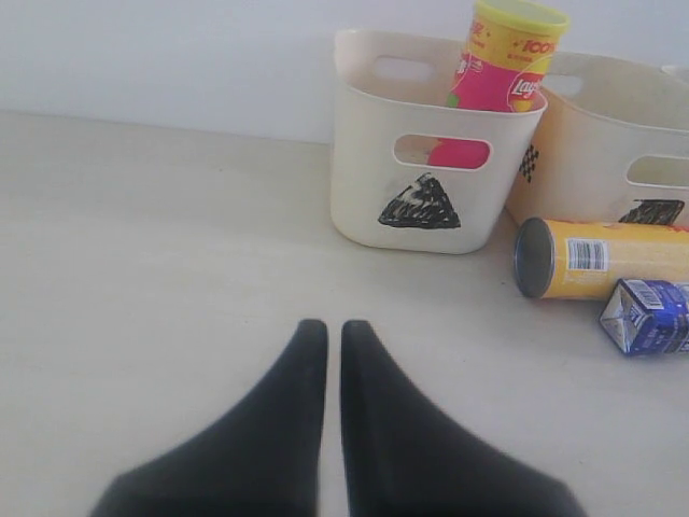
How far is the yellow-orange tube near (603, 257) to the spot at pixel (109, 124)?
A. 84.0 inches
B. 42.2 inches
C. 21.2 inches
C. 21.2 inches
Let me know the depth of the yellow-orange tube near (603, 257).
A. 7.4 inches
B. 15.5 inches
B. 15.5 inches
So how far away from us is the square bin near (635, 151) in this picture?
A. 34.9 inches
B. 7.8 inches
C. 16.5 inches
C. 16.5 inches
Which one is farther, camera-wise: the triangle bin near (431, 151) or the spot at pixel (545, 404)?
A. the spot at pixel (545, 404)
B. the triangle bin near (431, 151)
B. the triangle bin near (431, 151)
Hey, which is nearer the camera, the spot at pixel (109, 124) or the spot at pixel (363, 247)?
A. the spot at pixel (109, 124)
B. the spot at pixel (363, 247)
B. the spot at pixel (363, 247)
